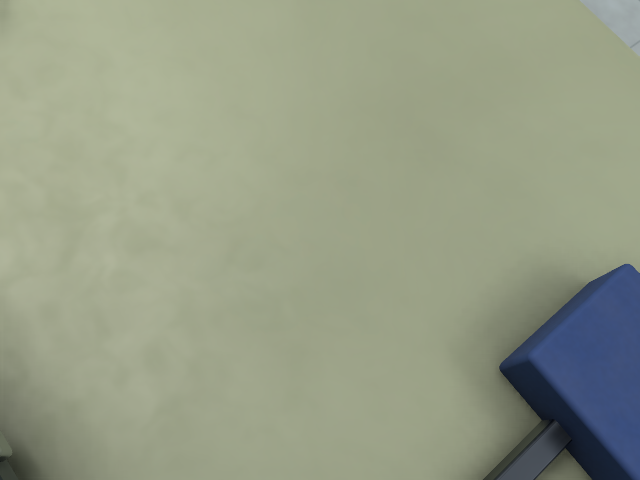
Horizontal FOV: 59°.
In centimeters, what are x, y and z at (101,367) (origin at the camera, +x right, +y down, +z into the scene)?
(-12.8, 7.5, 33.3)

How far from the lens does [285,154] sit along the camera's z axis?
0.404 m

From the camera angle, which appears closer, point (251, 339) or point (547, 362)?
point (547, 362)

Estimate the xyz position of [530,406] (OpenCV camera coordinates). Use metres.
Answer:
(0.133, 0.105, 0.359)

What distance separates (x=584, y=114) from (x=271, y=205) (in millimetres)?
267

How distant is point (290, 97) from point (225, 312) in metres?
0.170

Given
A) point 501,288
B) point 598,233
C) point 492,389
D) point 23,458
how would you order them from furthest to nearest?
point 598,233
point 501,288
point 492,389
point 23,458

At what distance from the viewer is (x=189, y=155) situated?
15.47 inches

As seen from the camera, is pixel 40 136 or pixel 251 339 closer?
pixel 251 339

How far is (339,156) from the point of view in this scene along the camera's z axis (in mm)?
410

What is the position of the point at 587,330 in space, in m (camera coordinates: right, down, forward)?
(0.159, 0.054, 0.337)

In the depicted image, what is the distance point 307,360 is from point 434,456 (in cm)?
9.5

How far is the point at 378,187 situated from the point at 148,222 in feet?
0.524

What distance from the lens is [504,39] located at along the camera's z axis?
18.69 inches

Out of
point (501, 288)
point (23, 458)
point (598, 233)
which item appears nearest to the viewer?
point (23, 458)

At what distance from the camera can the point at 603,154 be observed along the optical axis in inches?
17.50

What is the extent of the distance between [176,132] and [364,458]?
0.249m

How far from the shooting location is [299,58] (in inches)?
17.21

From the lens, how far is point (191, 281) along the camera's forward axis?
36.0 cm

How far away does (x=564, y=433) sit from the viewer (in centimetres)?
34.0

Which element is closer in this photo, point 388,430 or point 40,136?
point 388,430

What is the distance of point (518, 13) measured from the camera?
1.601 feet

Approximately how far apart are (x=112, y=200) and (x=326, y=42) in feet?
0.675
